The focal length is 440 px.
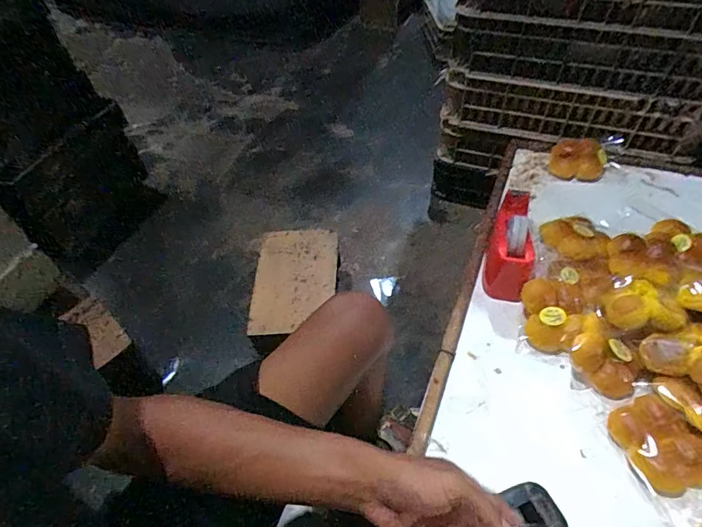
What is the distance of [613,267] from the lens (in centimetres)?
76.6

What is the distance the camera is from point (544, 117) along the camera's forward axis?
1.018 metres

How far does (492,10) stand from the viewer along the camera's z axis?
87.1 centimetres

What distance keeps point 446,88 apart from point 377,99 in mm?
170

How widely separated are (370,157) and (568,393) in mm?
820

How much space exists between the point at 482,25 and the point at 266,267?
0.688m

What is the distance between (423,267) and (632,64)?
61.1 centimetres

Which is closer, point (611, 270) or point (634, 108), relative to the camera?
point (611, 270)

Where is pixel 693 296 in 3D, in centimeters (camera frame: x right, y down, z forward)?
(50.3, 4.8, 64.2)

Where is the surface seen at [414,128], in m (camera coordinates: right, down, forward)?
(0.166, -0.357, 1.157)

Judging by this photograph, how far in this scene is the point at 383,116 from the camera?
1129 millimetres

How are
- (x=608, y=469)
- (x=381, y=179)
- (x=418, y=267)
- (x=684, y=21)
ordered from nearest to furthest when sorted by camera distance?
(x=608, y=469) → (x=684, y=21) → (x=418, y=267) → (x=381, y=179)

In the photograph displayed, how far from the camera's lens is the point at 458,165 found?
120.1 cm

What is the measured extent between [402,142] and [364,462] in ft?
3.181

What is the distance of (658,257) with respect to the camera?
0.759m

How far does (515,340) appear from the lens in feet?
2.379

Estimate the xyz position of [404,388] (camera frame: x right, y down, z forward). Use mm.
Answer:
(86, 199, 696)

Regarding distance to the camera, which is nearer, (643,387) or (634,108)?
(643,387)

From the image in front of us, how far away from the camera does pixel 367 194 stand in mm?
1328

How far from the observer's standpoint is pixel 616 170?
0.948m

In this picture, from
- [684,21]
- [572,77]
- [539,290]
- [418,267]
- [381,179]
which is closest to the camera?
[539,290]

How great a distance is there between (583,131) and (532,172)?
154mm

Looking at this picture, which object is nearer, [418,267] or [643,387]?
[643,387]
